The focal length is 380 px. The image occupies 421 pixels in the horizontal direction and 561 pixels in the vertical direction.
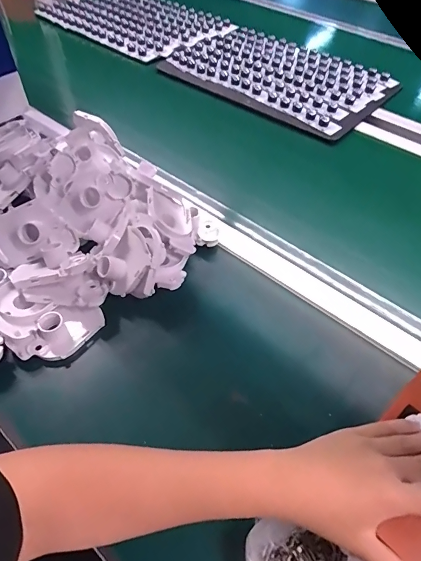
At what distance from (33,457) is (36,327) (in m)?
0.171

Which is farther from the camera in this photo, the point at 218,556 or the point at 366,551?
the point at 218,556

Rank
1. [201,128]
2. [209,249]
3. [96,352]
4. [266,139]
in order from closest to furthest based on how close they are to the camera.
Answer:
[96,352]
[209,249]
[266,139]
[201,128]

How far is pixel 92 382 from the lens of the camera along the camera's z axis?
43.0 centimetres

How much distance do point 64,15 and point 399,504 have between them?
1.249m

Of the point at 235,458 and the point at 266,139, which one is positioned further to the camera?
the point at 266,139

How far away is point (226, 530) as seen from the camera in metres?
0.324

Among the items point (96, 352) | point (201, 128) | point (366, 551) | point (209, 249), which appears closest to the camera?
point (366, 551)

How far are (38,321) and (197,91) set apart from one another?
683mm

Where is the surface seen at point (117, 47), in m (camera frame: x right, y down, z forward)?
(-0.220, -0.556, 0.910)

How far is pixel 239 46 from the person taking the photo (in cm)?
93.8

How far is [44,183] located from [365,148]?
0.543 metres

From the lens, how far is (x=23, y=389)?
0.421 m

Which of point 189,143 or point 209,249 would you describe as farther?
point 189,143

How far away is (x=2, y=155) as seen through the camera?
50.3 cm

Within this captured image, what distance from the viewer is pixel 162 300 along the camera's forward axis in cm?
49.0

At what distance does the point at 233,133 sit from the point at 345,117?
0.264 metres

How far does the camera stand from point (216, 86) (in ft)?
2.778

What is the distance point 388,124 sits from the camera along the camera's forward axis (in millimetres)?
793

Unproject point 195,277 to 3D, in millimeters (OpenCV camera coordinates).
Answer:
(-21, -4, 520)

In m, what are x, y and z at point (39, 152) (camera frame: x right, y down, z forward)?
(-0.255, -0.191, 0.571)

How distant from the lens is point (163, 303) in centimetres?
48.7

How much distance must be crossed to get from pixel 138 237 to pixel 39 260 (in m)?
0.130
